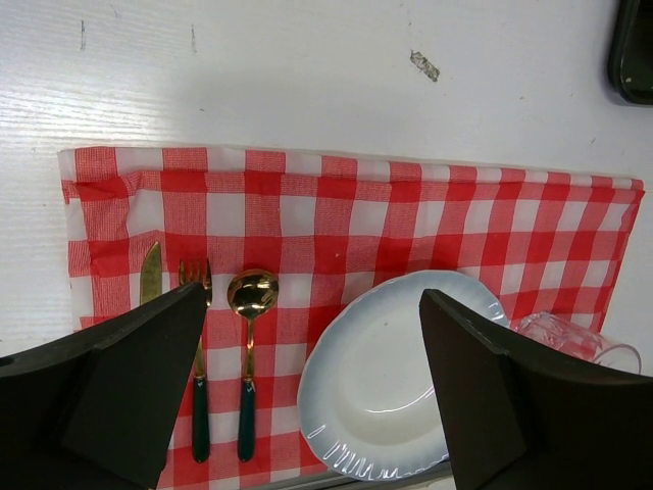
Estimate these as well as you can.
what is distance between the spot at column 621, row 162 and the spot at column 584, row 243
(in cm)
9.2 cm.
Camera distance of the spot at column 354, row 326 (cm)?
31.9 cm.
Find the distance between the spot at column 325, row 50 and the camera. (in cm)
28.8 cm.
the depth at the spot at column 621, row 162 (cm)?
41.3 cm.
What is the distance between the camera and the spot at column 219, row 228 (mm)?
287 mm.
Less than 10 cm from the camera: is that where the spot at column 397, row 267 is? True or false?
False.
